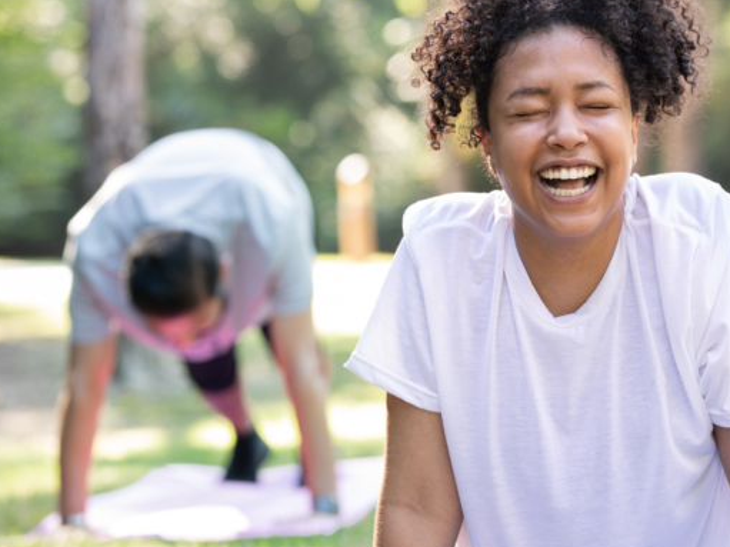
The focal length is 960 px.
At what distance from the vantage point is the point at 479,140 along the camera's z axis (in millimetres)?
2086

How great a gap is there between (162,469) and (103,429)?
158 centimetres

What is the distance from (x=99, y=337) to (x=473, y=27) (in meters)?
2.34

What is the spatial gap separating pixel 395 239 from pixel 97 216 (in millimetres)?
18315

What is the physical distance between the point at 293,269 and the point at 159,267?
26.1 inches

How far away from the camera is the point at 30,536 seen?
3.63m

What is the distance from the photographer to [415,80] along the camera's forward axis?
216 cm

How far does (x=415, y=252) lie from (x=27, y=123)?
31.7ft

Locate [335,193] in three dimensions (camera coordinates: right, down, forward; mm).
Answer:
(-758, -2027, 24225)

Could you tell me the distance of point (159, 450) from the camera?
5.65m

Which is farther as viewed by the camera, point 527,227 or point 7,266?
point 7,266

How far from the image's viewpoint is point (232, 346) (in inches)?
175

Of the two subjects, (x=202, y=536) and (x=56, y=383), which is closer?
(x=202, y=536)

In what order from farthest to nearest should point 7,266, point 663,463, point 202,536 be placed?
point 7,266
point 202,536
point 663,463

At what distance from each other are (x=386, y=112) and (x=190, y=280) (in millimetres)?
22638

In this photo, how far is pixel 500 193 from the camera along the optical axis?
2122mm

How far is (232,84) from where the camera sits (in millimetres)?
24550

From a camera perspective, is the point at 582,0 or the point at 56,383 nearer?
the point at 582,0

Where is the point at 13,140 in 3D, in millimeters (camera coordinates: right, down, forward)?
(-3468, -1312, 9515)

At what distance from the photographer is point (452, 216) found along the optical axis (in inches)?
80.0

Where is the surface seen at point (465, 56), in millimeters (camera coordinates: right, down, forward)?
(208, -451, 1980)

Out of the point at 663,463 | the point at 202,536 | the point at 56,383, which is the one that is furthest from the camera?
the point at 56,383

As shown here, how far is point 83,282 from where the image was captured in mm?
3749
